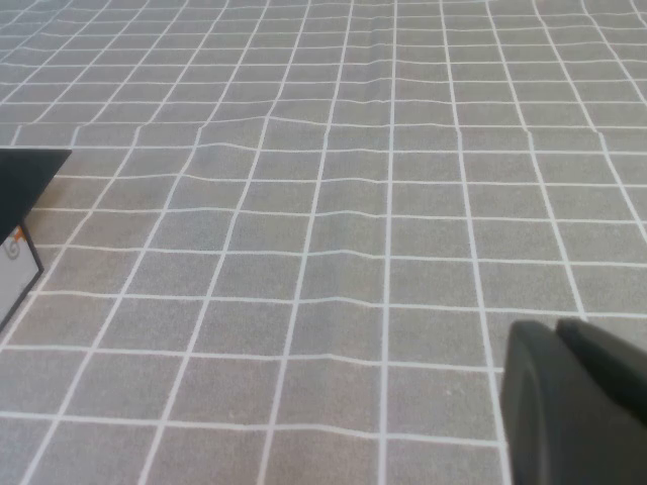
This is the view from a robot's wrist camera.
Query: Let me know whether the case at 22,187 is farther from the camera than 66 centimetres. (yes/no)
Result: no
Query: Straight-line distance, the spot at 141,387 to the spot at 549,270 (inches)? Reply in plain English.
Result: The Euclidean distance from the spot at 141,387 to the spot at 549,270 measures 8.8 inches.
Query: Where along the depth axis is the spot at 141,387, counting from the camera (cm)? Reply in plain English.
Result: The depth of the spot at 141,387 is 28.4 centimetres.
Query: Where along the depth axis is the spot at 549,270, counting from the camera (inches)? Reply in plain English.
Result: The camera sees the spot at 549,270 at a depth of 13.3 inches.
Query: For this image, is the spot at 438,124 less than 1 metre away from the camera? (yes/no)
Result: yes
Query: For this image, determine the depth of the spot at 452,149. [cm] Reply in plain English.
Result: Relative to the camera, the spot at 452,149 sits at a depth of 44.5 centimetres.
